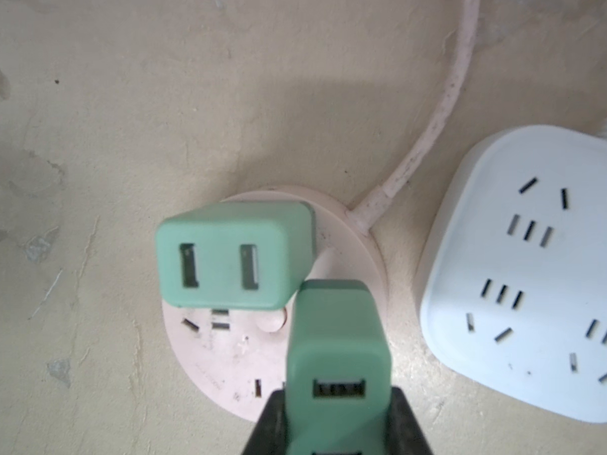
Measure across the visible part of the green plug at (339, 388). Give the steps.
Real size ≈ 2.4 cm
Edge pixels: (285, 387), (390, 389)
Size in the image = √((390 - 285)² + (389 - 387)²) = 105 px
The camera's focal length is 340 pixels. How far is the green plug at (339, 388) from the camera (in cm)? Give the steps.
Depth = focal length × real size / size in the image = 340 × 2.4 / 105 = 7.8 cm
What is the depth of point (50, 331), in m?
0.20
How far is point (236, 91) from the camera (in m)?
0.16
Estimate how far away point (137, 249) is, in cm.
18.2
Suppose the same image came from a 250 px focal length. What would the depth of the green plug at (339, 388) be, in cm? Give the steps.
Depth = focal length × real size / size in the image = 250 × 2.4 / 105 = 5.7 cm
